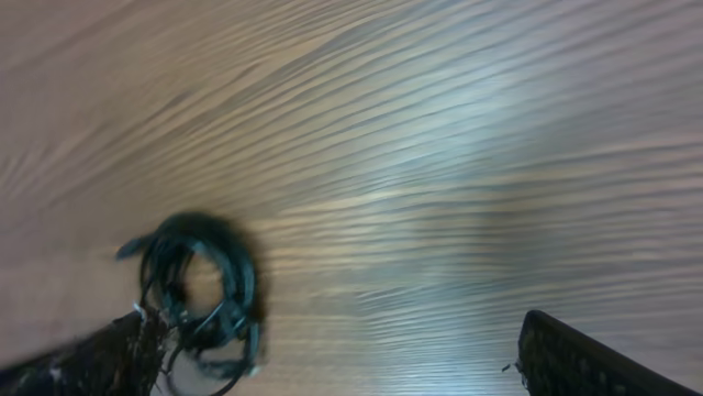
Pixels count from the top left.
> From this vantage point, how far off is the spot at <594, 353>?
2.7 inches
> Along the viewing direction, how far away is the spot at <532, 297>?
9.3 inches
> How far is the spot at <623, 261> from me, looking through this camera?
8.5 inches
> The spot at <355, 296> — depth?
10.9 inches
